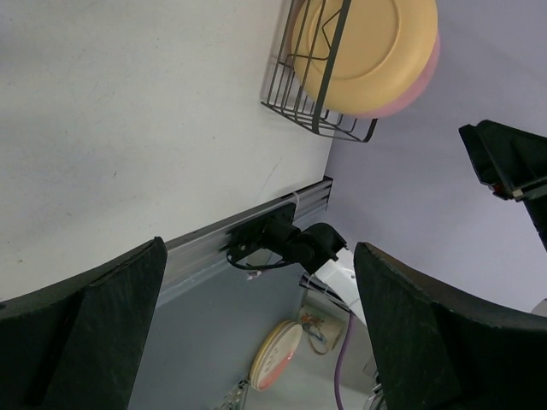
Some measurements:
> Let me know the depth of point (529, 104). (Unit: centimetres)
Roughly 60.2 centimetres
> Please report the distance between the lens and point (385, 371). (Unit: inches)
Roughly 4.3 inches
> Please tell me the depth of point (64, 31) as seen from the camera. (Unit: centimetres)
Roughly 26.5 centimetres
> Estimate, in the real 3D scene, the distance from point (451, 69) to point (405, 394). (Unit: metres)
Roughly 0.724 metres
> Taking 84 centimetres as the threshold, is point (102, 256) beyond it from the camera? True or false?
False
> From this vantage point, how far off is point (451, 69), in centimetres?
Roughly 65.6 centimetres
